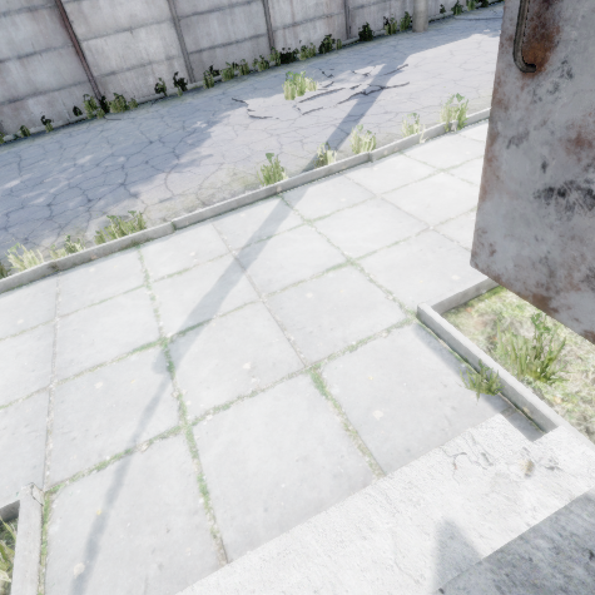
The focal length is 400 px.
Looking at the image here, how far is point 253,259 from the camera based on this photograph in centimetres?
443

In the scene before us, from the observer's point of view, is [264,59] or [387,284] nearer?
[387,284]

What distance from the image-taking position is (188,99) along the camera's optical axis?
36.9 ft

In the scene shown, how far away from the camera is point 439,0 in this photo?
1467cm

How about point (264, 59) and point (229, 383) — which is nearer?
point (229, 383)

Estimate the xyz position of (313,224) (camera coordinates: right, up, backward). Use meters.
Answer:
(0.18, 0.88, -4.80)

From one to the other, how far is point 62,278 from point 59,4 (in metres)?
9.98

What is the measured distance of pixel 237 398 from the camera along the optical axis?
304 centimetres

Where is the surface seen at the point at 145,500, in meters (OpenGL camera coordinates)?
(-0.97, -1.28, -2.55)

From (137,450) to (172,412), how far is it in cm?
34

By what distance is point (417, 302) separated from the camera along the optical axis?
3.53m

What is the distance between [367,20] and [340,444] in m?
15.8

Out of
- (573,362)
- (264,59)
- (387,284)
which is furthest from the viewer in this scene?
(264,59)

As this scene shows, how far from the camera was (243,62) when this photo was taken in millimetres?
12399

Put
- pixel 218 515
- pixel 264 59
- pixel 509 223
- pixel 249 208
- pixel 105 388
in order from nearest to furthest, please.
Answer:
1. pixel 509 223
2. pixel 218 515
3. pixel 105 388
4. pixel 249 208
5. pixel 264 59

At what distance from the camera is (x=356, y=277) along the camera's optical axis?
3.92 m

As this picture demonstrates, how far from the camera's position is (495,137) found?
4.97ft

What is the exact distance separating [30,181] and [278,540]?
872cm

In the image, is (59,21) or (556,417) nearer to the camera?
(556,417)

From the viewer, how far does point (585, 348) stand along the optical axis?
2.93 meters

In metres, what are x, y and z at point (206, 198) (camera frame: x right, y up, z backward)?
(-1.38, 1.49, -5.86)

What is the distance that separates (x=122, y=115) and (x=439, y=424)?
1187 centimetres

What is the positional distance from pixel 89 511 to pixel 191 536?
0.73m
